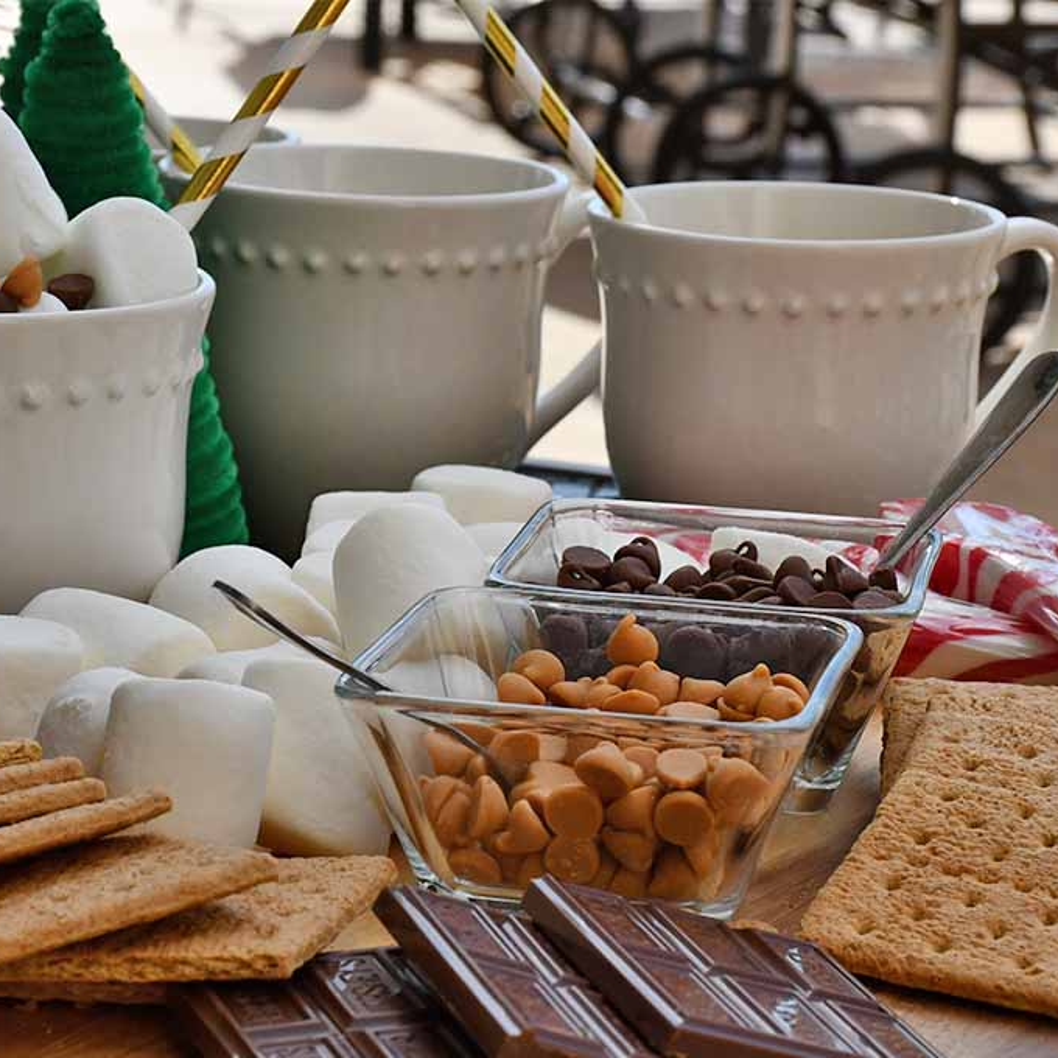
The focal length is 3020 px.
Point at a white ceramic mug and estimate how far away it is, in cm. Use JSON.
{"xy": [805, 339], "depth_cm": 65.5}
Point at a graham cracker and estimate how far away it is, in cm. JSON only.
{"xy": [1027, 903], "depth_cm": 50.9}
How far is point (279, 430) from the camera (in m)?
0.672
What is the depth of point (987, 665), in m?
0.607
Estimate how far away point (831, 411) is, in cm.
66.1
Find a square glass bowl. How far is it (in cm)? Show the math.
Location: (546, 750)
Edge pixels: (360, 741), (805, 750)
Span in pixels = √((805 − 360)² + (750 − 741)²) = 445 px
Physical span ≈ 7.5 cm
Depth = focal length × physical span ÷ span in pixels = 3020 × 7.5 ÷ 445 = 50.9 cm
